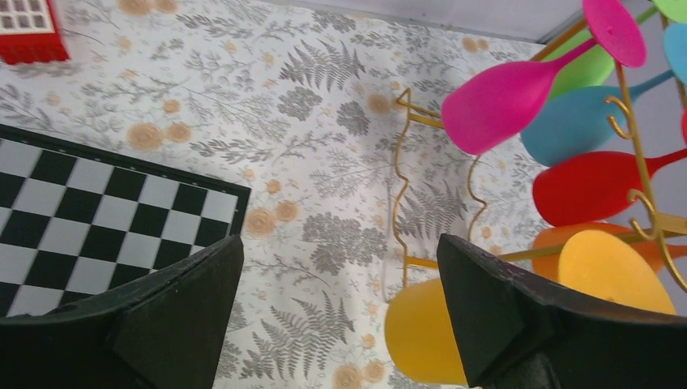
I need to know which is nearer the camera, the point at column 188, row 185 or the point at column 211, row 310.
The point at column 211, row 310

In terms of depth, which comes first from the camera: the point at column 661, row 220 or the point at column 371, row 265?
The point at column 661, row 220

Give the depth of the point at column 245, row 56 relative to the camera.
52.8 centimeters

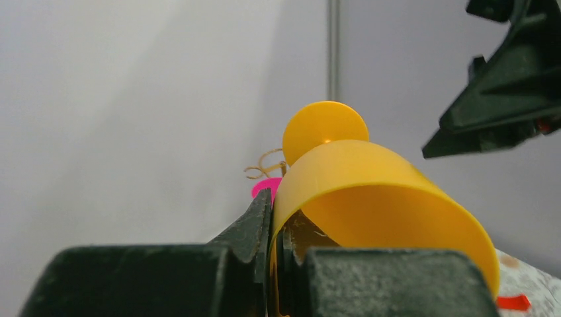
I need to know which is nearer the camera, the point at column 404, row 240 or the point at column 194, row 107.
The point at column 404, row 240

In terms of depth, which comes first from the camera: the point at column 73, row 212 or the point at column 373, row 96?
The point at column 73, row 212

Give the depth of the point at column 106, row 109 relative to the camera.
54.1 centimeters

